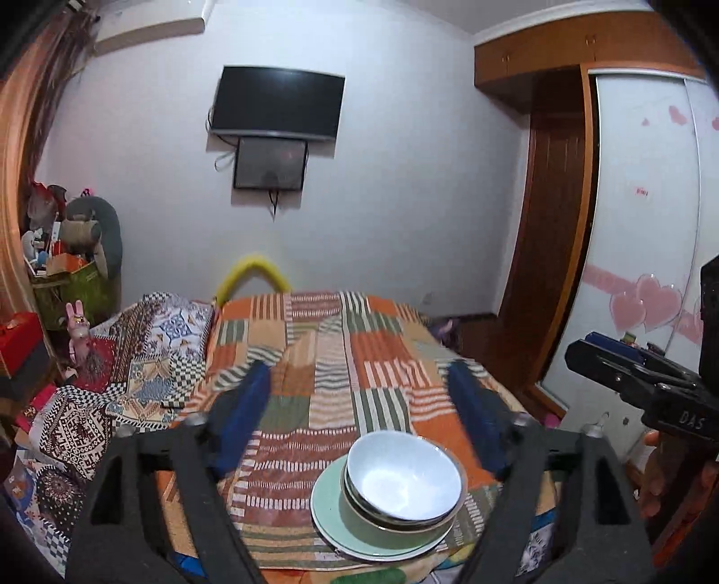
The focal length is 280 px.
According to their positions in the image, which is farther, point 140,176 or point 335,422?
point 140,176

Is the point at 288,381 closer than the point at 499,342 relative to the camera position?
Yes

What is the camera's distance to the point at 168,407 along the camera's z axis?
1.614 feet

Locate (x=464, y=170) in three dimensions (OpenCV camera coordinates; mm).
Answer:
(790, -917, 1856)

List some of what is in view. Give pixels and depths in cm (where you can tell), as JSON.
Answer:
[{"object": "patterned blanket", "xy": [135, 372], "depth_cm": 57.0}, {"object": "wardrobe", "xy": [643, 251]}, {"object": "TV", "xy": [276, 106], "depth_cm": 122.0}, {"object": "patchwork bedspread", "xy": [323, 359], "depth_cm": 66.6}, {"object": "pale green plate", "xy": [327, 508], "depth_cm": 27.1}, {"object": "white bowl", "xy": [404, 475], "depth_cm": 30.5}]

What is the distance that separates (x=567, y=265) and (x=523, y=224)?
1.955 feet

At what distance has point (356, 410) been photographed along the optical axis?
48.4 cm

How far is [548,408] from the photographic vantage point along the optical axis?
1256 millimetres

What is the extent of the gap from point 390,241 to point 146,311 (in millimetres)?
1505

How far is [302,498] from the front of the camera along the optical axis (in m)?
0.301

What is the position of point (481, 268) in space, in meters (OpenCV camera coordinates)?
(1.063, -0.192, 2.264)

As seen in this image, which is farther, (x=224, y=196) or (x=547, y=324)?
(x=547, y=324)

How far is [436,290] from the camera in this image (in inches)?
84.30

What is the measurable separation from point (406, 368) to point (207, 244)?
1360mm

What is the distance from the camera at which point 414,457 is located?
319 millimetres

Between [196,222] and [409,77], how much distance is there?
5.469 ft

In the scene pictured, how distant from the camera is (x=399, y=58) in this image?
1375 mm

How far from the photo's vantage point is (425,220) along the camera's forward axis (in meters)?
1.881
